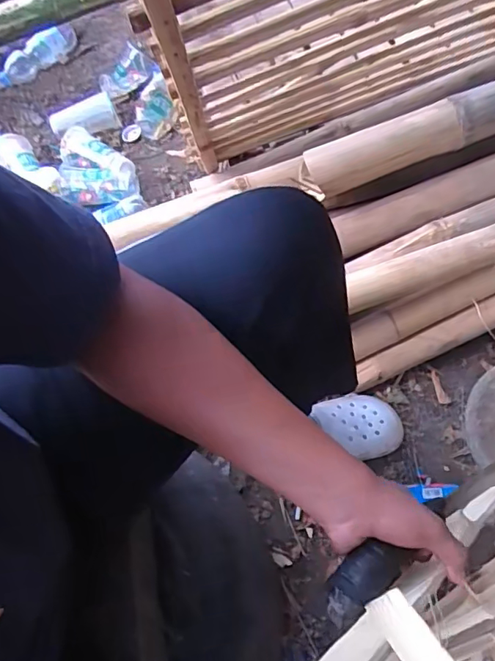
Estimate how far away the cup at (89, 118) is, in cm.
119.9
